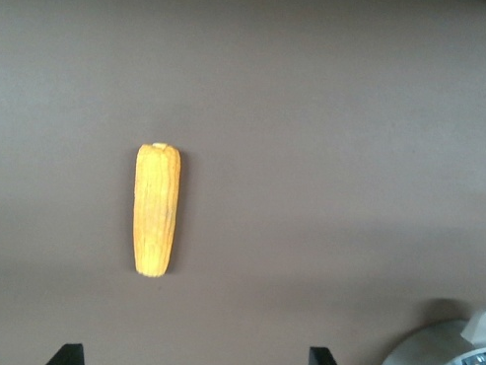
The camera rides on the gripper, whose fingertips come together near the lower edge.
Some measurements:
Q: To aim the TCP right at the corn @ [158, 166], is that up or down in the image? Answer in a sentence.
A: To point right at the corn, the image-frame shift for the gripper is up.
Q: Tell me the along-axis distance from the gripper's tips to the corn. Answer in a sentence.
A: The fingertips would come level with the corn after a forward move of 10.6 inches.
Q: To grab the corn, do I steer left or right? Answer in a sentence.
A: In the photo, the corn is found to the left of the gripper.
